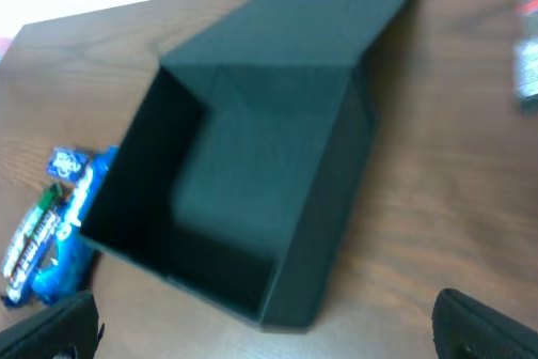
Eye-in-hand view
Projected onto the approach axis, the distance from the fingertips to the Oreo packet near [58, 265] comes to 0.217 meters.
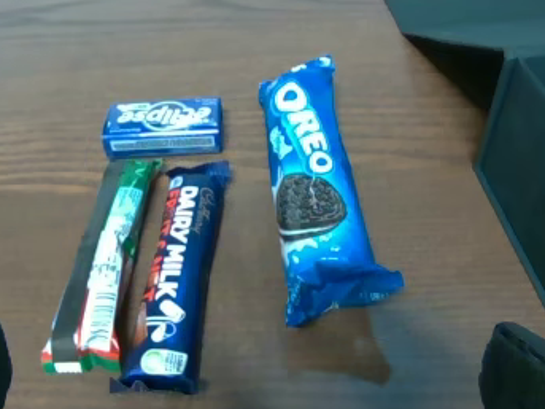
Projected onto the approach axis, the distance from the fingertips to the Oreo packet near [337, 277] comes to 0.114 meters.
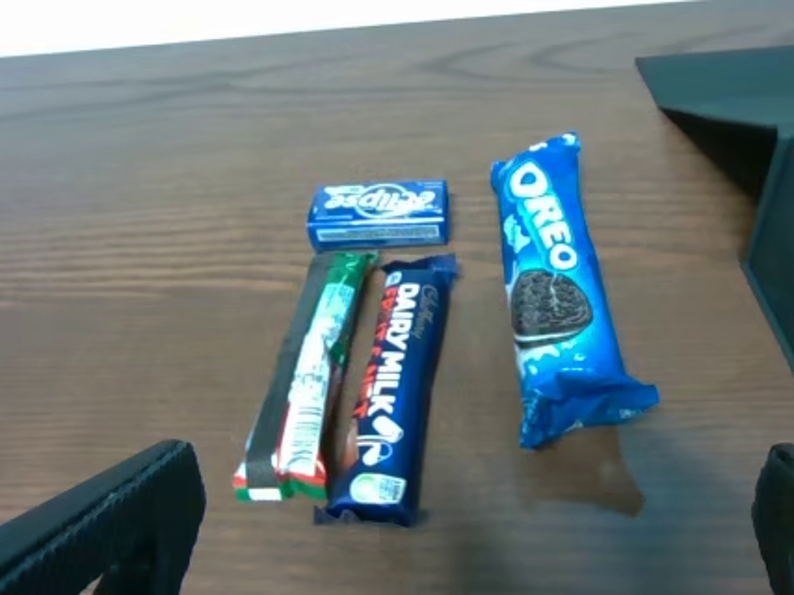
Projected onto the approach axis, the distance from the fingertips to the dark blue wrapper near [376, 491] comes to 0.092 meters.
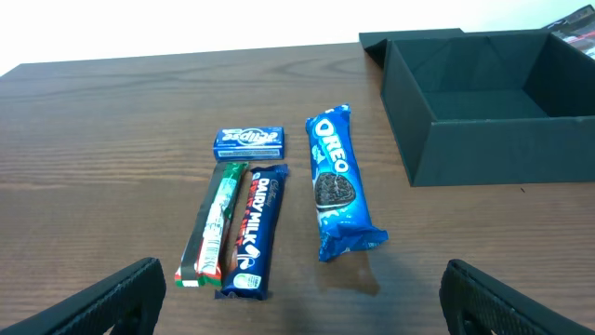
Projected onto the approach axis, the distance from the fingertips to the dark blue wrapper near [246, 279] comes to 0.094 meters.
